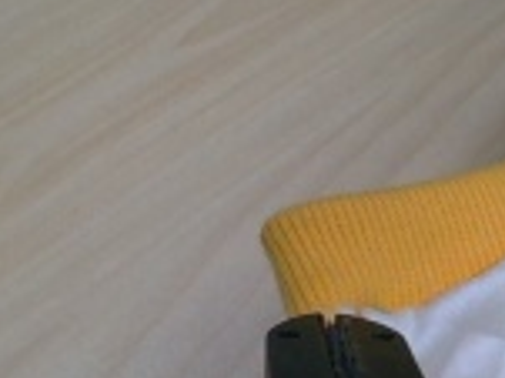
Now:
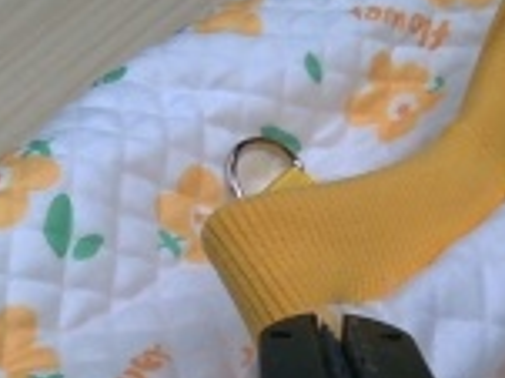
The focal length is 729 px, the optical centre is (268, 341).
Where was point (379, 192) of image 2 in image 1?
moved
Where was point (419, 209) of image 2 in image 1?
moved
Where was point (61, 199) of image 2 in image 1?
out of view
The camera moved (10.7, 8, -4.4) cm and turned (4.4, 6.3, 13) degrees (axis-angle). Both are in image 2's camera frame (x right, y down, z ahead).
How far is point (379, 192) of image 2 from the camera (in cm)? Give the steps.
Same point in image 1: it moved, so can't triangulate
Depth ≈ 13.3 cm
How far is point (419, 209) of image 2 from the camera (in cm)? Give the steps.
Same point in image 1: it moved, so can't triangulate
Depth ≈ 13.7 cm
